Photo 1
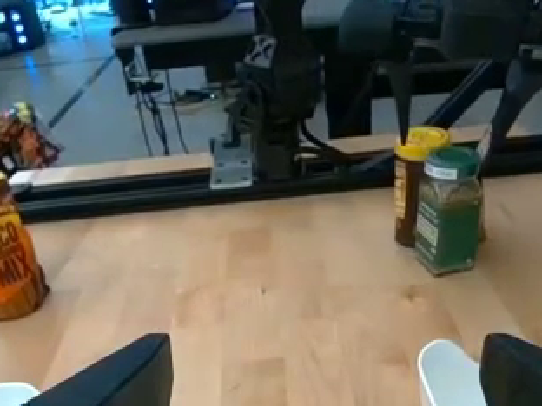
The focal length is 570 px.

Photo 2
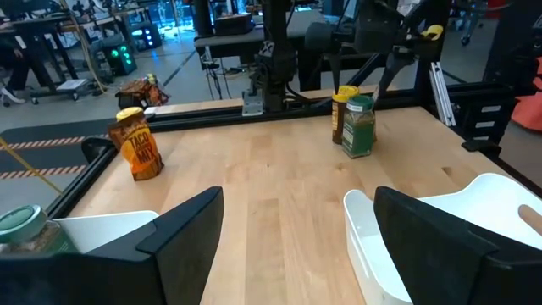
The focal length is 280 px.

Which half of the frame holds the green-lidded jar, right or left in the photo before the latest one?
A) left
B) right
B)
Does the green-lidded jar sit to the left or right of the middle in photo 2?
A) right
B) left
A)
